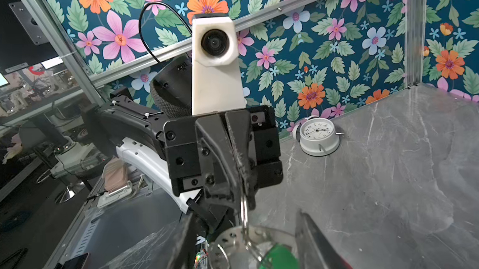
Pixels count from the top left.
Input: Is the white alarm clock located at <316, 137> small enough across to fit a 17 centimeters opening? Format: JSON
Output: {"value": true}
Input: Camera-to-white alarm clock located at <316, 137> range? Measure in cm. A rough figure will do. Format: JSON
Output: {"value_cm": 62}
